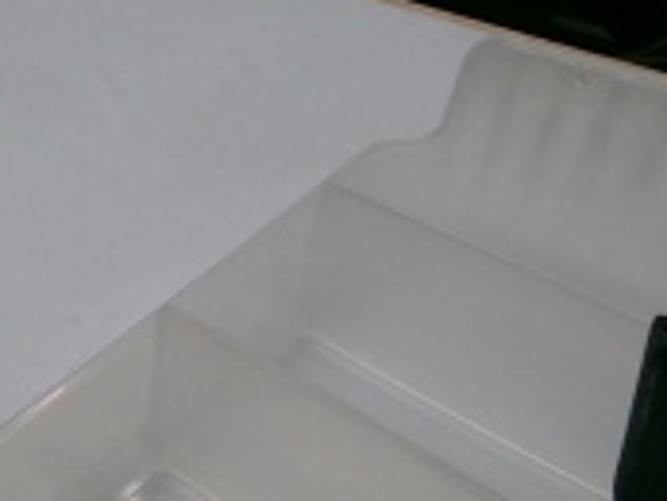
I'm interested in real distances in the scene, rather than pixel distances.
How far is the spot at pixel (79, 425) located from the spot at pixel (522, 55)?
Around 16.9 cm
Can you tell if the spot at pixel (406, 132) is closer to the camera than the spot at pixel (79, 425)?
No
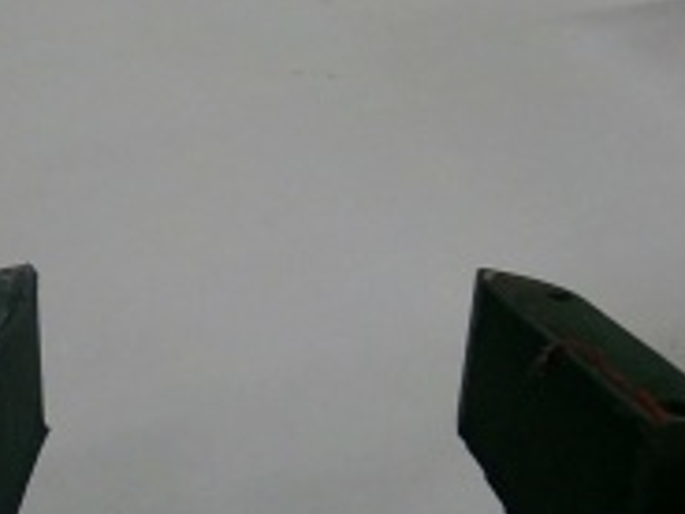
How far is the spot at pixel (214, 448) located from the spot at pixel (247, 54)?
Around 18.9 cm
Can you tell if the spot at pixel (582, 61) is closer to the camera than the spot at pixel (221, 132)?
No
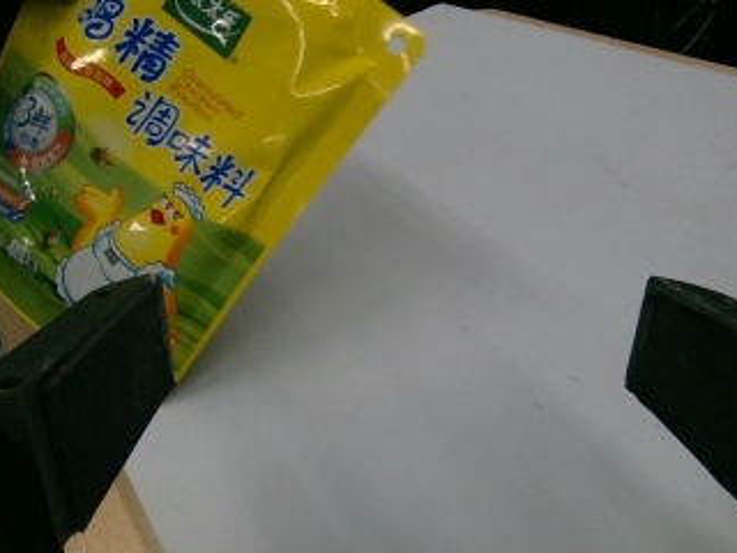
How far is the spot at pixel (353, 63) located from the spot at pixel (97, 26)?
Around 10.7 cm
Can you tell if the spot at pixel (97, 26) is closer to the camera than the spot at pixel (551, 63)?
Yes
